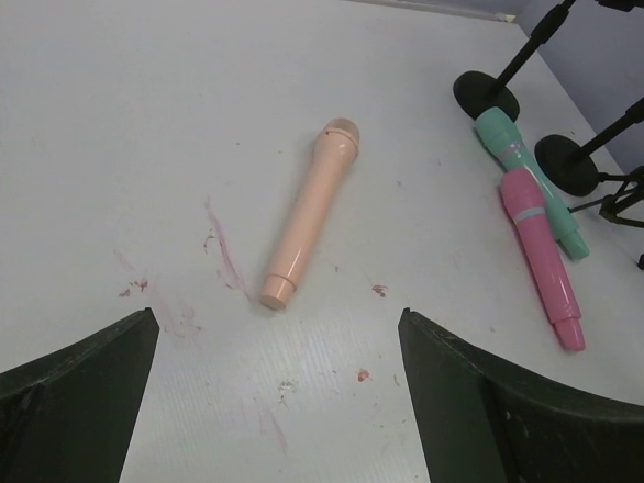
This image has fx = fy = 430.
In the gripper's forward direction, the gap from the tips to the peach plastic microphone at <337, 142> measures 31.2 centimeters.
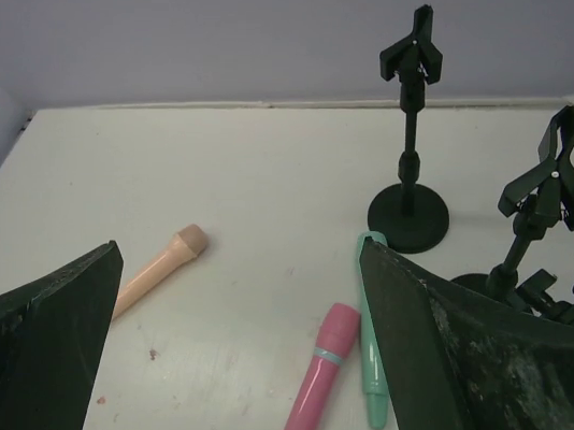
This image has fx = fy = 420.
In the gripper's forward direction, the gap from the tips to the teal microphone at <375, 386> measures 5.8 centimeters.
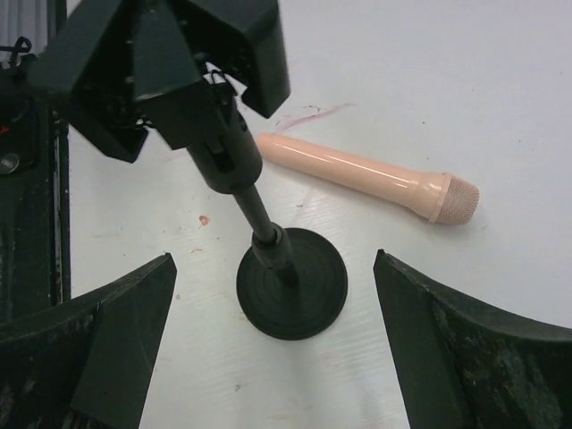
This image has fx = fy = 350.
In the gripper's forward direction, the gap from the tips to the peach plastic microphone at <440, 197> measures 13.8 centimeters.
